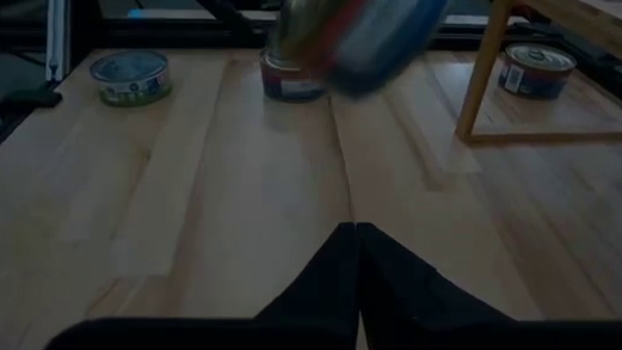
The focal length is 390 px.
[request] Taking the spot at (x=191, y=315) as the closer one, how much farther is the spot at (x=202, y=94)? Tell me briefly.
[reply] by 22.5 cm
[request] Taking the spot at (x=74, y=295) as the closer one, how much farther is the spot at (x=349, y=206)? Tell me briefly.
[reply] by 7.1 cm
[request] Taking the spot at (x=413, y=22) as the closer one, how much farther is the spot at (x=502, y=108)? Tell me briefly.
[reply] by 32.0 cm
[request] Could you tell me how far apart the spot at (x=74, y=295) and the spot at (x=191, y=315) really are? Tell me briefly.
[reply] Close to 8.0 cm.
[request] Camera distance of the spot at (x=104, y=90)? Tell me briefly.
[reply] About 43.4 cm from the camera.
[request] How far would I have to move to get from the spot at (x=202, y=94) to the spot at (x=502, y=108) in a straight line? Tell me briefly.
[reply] They're about 36.4 cm apart.
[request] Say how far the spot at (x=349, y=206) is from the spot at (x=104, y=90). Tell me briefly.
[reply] Somewhere around 30.7 cm.
